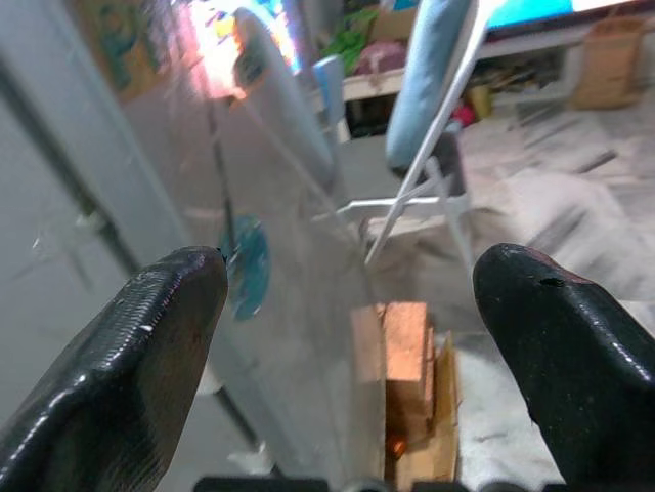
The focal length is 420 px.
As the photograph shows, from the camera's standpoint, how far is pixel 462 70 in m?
0.70

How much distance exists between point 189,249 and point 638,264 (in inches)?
52.55

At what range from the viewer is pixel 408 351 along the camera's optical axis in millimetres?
829

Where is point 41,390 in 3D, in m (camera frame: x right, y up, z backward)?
(-0.042, -0.021, -0.061)

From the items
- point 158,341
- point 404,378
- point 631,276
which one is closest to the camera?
point 158,341

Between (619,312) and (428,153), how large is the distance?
0.77m

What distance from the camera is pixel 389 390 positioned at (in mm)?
800

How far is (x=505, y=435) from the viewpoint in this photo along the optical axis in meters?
0.84

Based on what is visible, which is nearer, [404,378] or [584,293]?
[584,293]

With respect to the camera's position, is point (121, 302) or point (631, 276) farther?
point (631, 276)

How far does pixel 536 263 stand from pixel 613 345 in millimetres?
26

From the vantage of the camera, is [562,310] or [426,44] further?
[426,44]

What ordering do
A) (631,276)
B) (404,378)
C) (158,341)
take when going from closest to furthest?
(158,341) < (404,378) < (631,276)

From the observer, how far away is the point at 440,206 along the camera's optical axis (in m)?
0.86

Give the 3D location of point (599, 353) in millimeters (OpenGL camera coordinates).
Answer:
(41, -17, -63)

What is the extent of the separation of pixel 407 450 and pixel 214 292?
2.888 ft

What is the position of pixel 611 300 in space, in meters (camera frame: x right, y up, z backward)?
(0.048, -0.009, -0.069)

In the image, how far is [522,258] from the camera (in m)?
0.09

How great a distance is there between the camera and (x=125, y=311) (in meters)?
0.07

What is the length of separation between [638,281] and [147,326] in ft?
4.26

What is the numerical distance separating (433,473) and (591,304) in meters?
0.86

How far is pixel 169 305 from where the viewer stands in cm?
7.0

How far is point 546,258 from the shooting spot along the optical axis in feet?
0.29
